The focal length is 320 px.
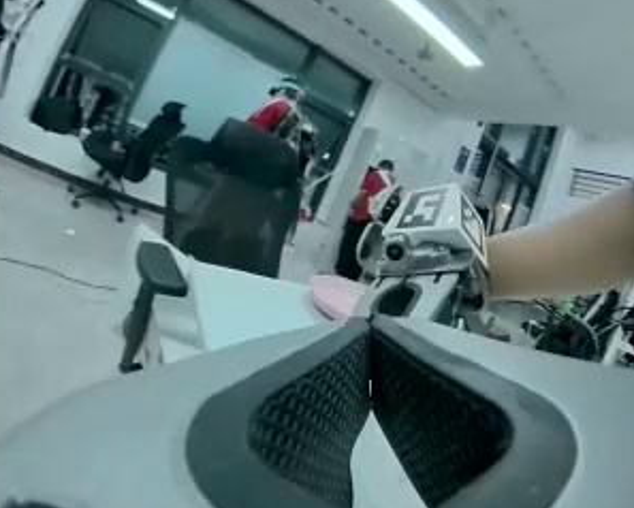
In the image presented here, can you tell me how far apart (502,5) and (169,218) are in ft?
9.413

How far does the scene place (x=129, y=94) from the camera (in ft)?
9.955

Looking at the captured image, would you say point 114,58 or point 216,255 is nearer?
point 216,255

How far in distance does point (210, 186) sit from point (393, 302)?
86.7 cm

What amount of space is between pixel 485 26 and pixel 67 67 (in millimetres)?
4161

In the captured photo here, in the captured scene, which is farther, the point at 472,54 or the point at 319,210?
the point at 319,210

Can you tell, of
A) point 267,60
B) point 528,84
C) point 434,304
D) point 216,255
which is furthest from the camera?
point 267,60

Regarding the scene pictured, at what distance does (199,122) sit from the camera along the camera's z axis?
11.416 feet

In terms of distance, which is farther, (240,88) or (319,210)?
(319,210)

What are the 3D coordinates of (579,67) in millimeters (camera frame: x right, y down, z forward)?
(2528, -1649, 2120)

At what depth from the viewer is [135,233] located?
36.16 inches

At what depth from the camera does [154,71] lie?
3.045 metres

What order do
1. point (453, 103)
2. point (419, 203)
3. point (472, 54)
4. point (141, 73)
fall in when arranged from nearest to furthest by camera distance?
point (419, 203) < point (472, 54) < point (141, 73) < point (453, 103)

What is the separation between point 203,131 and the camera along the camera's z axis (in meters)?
3.540

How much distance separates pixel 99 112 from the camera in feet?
9.748

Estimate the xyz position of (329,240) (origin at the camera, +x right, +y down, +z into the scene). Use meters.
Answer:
(0.159, -0.167, 4.093)

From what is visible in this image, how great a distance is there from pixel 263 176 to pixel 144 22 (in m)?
3.244

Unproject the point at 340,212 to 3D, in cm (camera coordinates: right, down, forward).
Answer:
(29.2, -51.3, 404.6)

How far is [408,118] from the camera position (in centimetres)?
427.9

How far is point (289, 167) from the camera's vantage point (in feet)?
3.760

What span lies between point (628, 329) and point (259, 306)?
2732 millimetres

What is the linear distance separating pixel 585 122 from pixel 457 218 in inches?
156.37

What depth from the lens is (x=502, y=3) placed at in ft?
5.964
